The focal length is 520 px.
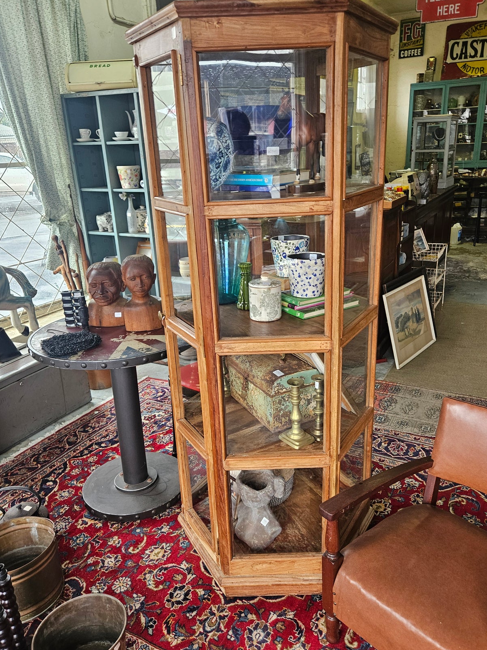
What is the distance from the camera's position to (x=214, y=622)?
6.17ft

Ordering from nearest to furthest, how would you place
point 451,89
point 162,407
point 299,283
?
point 299,283 < point 162,407 < point 451,89

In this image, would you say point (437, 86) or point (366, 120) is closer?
point (366, 120)

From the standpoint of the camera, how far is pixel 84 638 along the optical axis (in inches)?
70.5

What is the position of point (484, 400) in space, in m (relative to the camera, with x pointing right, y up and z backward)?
(1.56, -0.48, -3.34)

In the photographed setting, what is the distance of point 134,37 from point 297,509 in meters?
1.83

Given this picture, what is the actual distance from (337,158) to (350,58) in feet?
0.94

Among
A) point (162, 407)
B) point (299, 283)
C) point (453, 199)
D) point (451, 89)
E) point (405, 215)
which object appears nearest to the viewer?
point (299, 283)

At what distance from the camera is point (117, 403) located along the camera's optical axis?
247cm

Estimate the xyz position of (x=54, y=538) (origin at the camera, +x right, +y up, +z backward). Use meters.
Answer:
(-0.74, -0.83, -2.04)

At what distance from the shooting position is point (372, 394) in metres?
2.10

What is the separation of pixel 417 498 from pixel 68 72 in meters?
3.48

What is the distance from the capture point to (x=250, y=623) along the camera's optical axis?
6.11ft

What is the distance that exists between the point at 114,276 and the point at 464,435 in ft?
5.39

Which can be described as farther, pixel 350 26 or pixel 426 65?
pixel 426 65

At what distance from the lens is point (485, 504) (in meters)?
2.44

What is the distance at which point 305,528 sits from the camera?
2040 millimetres

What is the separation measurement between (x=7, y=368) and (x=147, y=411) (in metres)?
0.89

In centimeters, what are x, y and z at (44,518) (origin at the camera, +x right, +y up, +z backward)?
(-82, -80, -217)

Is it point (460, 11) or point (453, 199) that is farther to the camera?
point (453, 199)

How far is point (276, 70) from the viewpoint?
4.96 feet

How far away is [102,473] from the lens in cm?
273

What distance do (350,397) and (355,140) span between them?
88 cm
